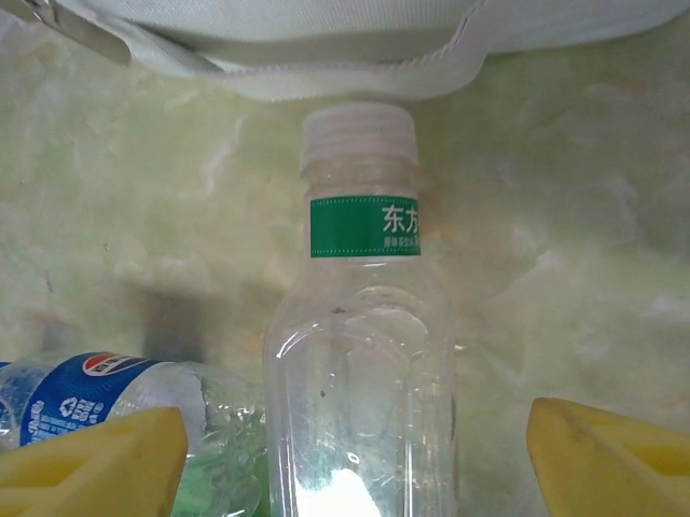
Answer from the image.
Question: Does the gap between the lens and the spot at pixel (380, 335) exceed 15 centimetres?
[A] Yes
[B] No
Answer: B

Question: Distance of the spot at pixel (602, 116) from the lens?
[A] 15.0 centimetres
[B] 7.2 centimetres
[C] 31.2 centimetres
Answer: A

Question: quick check: the spot at pixel (674, 351) or the spot at pixel (82, 92) closer to cam?
[A] the spot at pixel (674, 351)
[B] the spot at pixel (82, 92)
Answer: A

Question: What is the distance between the spot at pixel (575, 70) and the spot at pixel (380, 335), measured point to point?
[A] 5.7 centimetres
[B] 26.4 centimetres
[C] 12.3 centimetres
[D] 56.9 centimetres
Answer: C

Question: what is distance of the spot at pixel (575, 70) to the camera
[A] 15.2 centimetres
[B] 10.6 centimetres
Answer: A

Question: Is the spot at pixel (246, 277) out past 10 centimetres from the camera?
[A] No
[B] Yes
Answer: B

